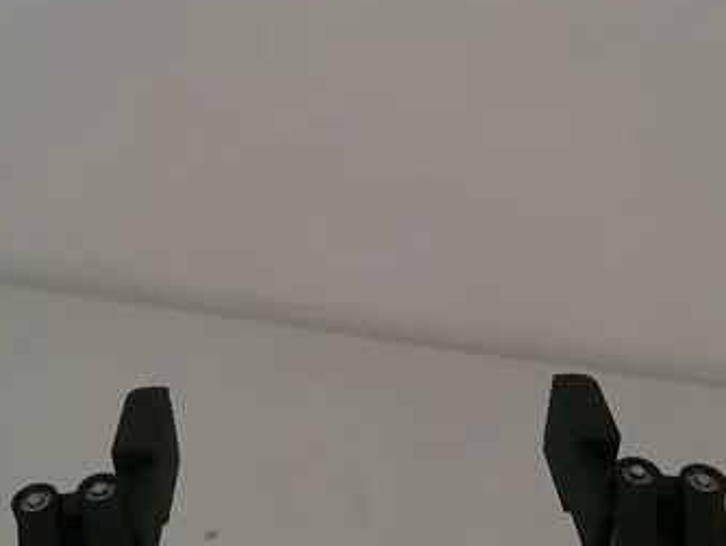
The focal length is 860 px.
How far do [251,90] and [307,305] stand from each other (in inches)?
5.31

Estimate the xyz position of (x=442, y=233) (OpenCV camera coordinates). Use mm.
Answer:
(43, -21, 478)

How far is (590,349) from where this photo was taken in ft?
1.64

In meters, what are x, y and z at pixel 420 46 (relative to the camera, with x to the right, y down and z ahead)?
(0.028, -0.111, 0.430)

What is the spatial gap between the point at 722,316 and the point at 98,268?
372mm

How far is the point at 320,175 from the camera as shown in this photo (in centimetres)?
47.4

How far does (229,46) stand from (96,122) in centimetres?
9.5

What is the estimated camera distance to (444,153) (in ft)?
1.49

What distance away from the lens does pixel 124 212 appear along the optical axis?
0.52 m

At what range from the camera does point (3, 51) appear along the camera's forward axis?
47.7 cm

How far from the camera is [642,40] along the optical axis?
1.319ft

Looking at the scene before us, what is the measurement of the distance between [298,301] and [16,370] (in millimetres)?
171

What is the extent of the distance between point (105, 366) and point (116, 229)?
123mm

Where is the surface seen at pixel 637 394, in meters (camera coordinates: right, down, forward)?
(0.135, 0.061, 0.427)

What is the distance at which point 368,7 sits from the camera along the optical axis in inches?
16.85

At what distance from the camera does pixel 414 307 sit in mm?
508

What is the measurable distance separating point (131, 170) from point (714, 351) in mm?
349

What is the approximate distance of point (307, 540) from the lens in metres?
0.34
